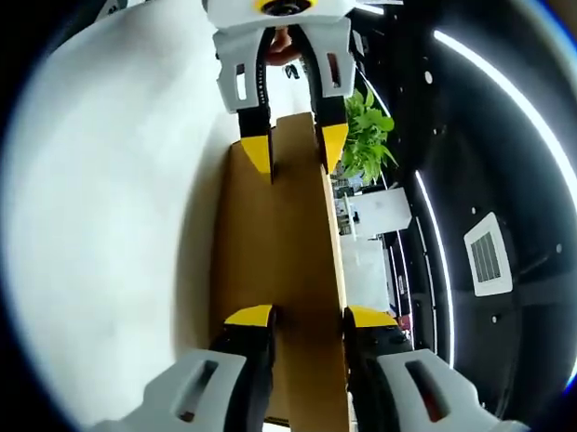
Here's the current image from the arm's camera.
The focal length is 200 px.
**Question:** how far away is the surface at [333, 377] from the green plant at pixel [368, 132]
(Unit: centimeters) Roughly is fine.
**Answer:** It comes to 69 centimeters.

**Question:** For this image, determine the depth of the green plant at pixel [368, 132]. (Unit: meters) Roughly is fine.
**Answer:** Estimated at 0.60 meters.

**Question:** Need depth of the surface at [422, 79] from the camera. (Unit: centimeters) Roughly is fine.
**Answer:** Looks like 223 centimeters.

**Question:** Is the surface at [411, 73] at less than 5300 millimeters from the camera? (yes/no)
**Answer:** yes

